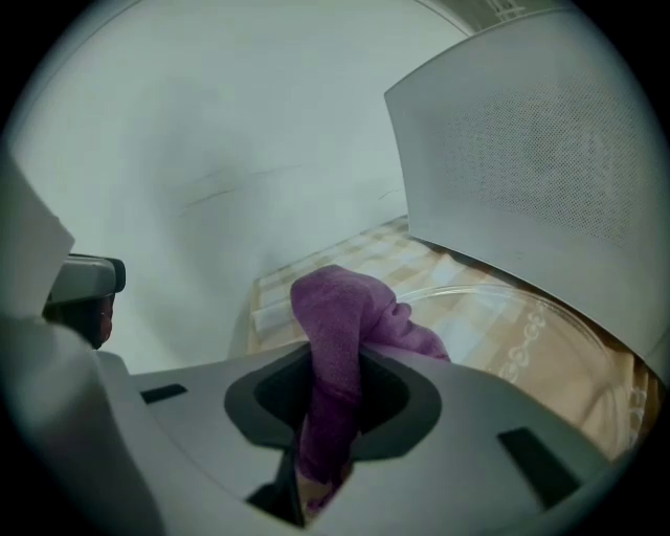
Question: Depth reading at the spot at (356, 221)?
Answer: About 19.8in.

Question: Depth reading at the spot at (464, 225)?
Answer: About 6.3in.

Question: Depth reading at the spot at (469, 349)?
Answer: About 3.7in.

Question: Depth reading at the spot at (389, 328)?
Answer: About 4.1in.

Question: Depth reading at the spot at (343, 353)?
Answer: About 3.5in.

